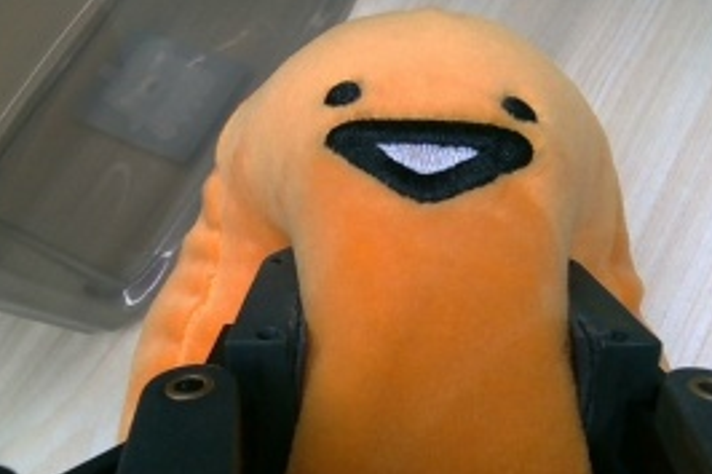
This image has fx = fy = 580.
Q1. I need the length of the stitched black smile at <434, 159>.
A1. 1.1in

